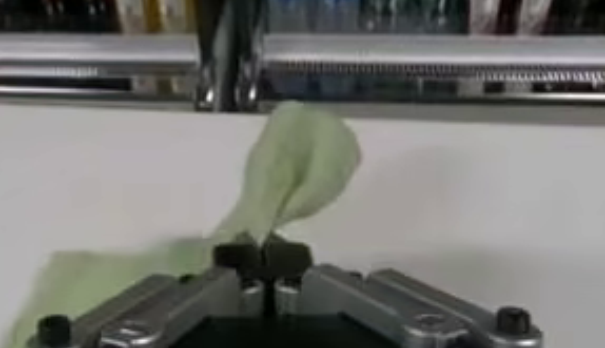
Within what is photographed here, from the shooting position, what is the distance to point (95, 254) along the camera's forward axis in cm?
27.5

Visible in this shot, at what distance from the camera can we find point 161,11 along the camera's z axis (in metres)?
1.106

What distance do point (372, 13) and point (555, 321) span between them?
0.894 m

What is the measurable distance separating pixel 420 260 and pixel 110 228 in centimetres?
12.4

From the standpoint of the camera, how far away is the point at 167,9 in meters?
1.103

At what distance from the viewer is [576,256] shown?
0.279 m

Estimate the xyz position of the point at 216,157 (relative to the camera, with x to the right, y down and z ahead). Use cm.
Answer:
(-4.0, -0.8, 31.5)

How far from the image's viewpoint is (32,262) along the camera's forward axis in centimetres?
27.1

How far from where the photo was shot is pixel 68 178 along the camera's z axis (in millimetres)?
304

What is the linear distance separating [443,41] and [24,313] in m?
0.912

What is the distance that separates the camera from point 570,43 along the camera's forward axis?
106.1 centimetres

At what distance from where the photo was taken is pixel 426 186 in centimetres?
30.2

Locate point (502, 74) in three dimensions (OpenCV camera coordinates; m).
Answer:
(0.301, -0.152, 1.077)

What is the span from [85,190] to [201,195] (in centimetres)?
5.1

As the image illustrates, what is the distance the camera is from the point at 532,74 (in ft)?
3.529

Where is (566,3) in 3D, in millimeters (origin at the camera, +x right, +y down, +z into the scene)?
(394, -258, 1063)

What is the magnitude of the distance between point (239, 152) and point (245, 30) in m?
0.789

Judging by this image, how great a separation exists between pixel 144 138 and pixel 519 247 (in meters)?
0.168
